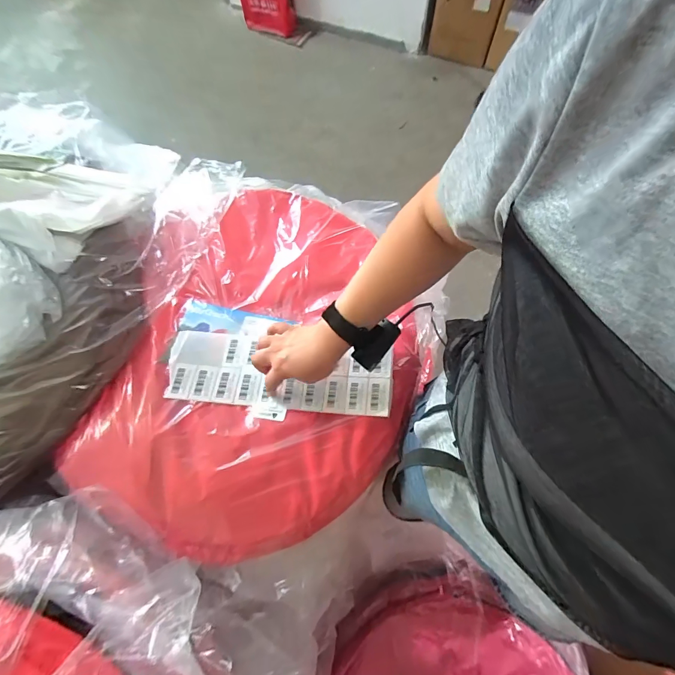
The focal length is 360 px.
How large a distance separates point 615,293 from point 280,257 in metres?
0.510

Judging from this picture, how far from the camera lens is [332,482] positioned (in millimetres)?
485

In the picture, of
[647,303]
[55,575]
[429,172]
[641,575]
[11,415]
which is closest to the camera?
[647,303]

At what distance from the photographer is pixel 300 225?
606 mm

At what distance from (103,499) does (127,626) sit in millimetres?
153

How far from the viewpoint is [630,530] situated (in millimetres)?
160

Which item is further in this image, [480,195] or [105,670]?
[105,670]

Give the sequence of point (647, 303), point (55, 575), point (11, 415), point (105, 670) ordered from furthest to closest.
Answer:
point (11, 415) > point (55, 575) > point (105, 670) > point (647, 303)

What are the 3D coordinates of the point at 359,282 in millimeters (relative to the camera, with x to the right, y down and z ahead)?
(27, -65, 407)

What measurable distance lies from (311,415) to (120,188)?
510 millimetres

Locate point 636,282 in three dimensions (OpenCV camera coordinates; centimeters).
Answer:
(12.5, -2.3, 13.5)

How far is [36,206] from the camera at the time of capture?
1.880 feet

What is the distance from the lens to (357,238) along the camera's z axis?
1.966 feet

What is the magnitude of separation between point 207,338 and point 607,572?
1.714 feet

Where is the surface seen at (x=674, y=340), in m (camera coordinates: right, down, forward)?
(0.139, 0.001, 0.134)

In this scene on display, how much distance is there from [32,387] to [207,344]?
0.707 feet

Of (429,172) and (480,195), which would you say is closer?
(480,195)

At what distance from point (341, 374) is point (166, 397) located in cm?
24.5

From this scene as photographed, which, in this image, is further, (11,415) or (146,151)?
(146,151)

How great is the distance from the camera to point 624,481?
0.510 ft

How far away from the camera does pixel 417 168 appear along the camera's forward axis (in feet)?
5.463

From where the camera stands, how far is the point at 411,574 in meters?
0.822

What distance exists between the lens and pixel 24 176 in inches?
22.29
